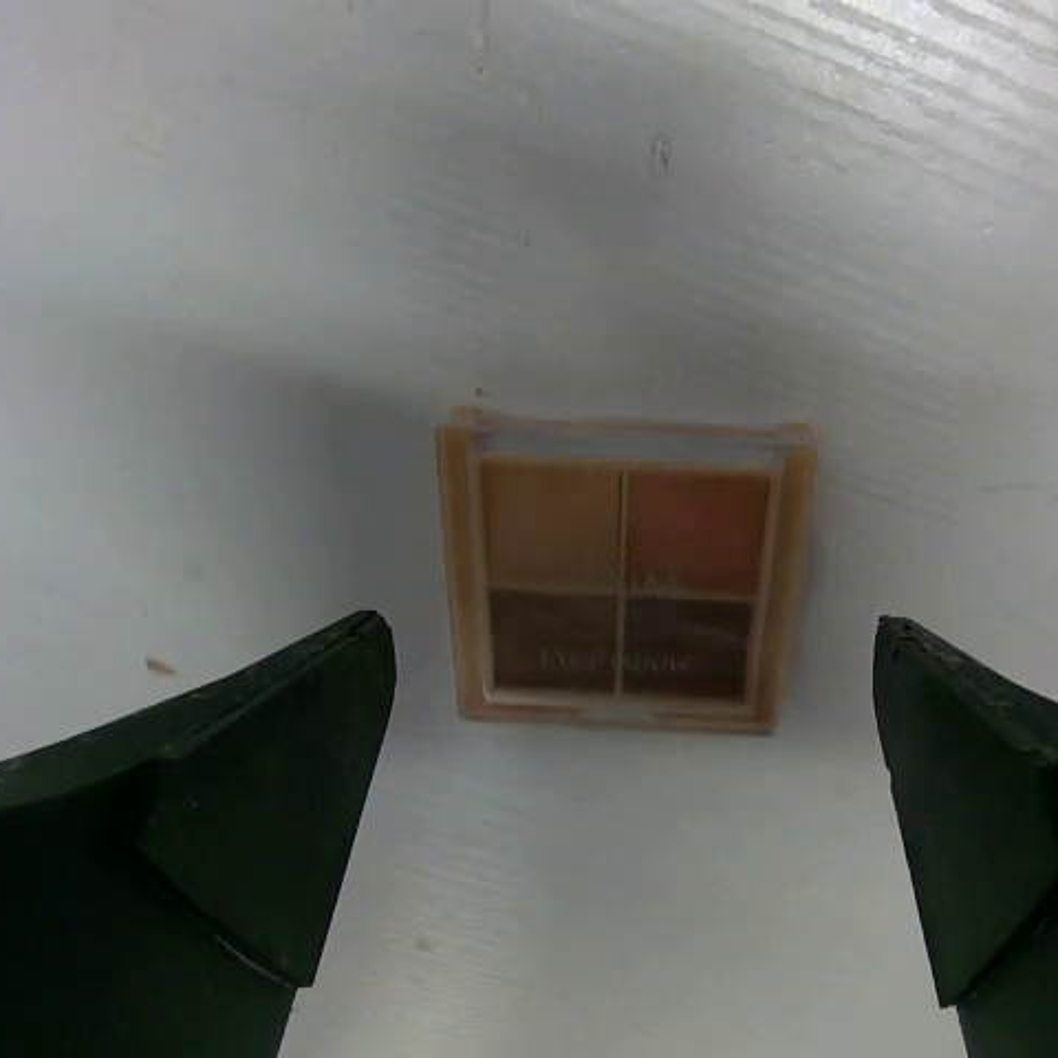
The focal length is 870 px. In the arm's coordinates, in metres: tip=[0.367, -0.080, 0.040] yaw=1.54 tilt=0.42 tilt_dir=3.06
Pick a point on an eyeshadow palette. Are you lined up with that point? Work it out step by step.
Eyeshadow palette: at (624, 556)
Where the gripper would land: (631, 577)
Error right in the image ≈ -0.001 m
Error up in the image ≈ 0.004 m
Image right, in the arm's axes = (cos(yaw), sin(yaw)) = (cos(1.54), sin(1.54)) = (0.031, 1.000)
Image up, in the arm's axes = (-sin(yaw), cos(yaw)) = (-1.000, 0.031)
Move = error right × image right + error up × image up = -0.001 × (0.031, 1.000) + 0.004 × (-1.000, 0.031) = (-0.004, -0.001) m
Target = tip + move = (0.367, -0.080) + (-0.004, -0.001) = (0.363, -0.081) m
Length of the move = √((-0.004)² + (-0.001)²) = 0.004 m
Lined up (within 0.02 m)? 0.004 < 0.02, so yes
